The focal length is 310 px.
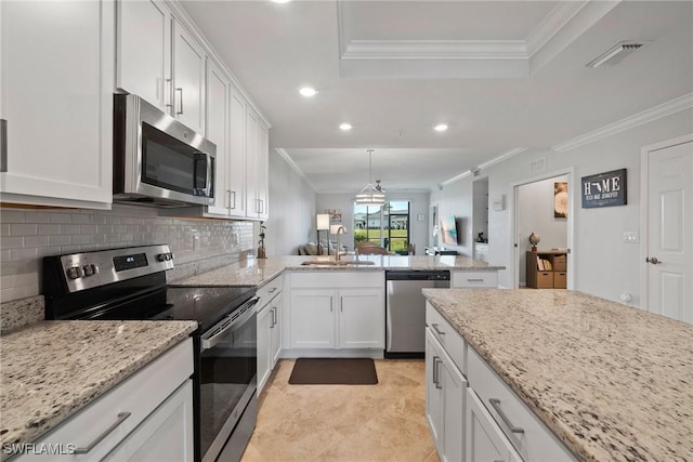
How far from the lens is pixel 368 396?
230cm

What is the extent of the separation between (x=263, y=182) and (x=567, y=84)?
2767mm

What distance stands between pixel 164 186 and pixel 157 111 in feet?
1.05

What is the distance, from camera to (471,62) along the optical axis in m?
2.22

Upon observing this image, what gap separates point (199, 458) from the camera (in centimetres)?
115

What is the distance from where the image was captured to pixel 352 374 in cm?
263

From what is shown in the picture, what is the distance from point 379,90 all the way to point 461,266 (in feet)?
5.64

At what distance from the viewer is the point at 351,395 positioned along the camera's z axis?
2314 mm

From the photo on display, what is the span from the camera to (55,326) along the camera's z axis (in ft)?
3.52

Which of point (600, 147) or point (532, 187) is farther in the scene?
point (532, 187)

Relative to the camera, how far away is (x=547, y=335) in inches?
39.5

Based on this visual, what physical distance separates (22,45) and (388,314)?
2766 mm

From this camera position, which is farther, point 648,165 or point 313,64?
point 648,165

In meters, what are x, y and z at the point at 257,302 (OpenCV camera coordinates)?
(-0.57, 0.45, 1.94)

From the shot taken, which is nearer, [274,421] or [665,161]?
[274,421]

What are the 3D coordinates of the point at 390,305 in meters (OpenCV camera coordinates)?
(0.42, 0.71, 2.91)

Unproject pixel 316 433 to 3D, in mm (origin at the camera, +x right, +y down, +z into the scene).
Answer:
(-184, 1252, 1893)

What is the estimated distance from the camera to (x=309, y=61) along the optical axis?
2.03 meters

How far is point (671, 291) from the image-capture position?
2875mm

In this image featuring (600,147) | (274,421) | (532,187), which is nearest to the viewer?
(274,421)

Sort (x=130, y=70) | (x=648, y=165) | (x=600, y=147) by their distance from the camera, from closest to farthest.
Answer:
(x=130, y=70) → (x=648, y=165) → (x=600, y=147)

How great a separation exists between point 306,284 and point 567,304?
2.03m

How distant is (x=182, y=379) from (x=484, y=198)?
7.67m
